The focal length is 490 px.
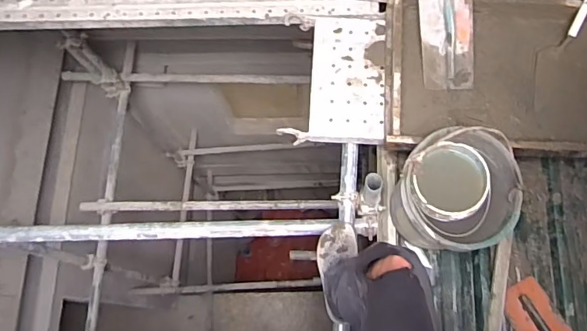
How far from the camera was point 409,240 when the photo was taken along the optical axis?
1477mm

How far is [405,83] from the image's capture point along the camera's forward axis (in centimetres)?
148.4

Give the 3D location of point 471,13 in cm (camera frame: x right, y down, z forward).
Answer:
(54.3, -46.2, 143.3)

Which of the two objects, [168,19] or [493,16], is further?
[168,19]

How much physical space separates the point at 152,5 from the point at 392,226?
3.440 feet

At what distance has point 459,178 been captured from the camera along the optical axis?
1.30m

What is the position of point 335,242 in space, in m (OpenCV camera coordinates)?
(0.124, 0.219, 1.392)

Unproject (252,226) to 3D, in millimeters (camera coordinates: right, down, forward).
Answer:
(-120, 193, 1593)

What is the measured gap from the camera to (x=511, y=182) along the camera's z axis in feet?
3.98

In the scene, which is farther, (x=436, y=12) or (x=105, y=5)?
(x=105, y=5)

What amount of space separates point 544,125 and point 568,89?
154 millimetres

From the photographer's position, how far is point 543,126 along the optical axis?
1.39 m

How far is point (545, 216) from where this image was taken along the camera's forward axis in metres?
1.48

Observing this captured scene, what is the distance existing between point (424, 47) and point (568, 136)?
1.675 feet

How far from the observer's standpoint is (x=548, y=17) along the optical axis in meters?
1.45

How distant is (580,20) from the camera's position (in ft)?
4.62

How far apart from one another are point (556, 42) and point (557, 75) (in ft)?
0.35

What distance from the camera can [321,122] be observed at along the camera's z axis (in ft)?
4.90

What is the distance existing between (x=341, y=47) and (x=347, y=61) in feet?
0.18

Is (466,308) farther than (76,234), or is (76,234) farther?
(76,234)

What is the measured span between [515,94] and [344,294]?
846 millimetres
